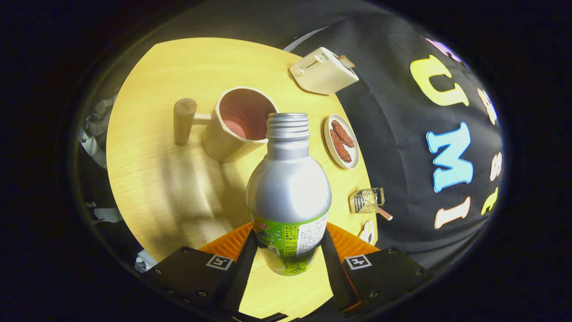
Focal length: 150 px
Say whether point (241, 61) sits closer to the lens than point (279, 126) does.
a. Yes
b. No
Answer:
b.
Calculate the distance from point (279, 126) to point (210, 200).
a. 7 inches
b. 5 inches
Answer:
a.
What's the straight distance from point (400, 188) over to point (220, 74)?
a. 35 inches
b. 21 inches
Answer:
a.
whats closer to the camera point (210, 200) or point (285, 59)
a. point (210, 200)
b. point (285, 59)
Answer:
a.
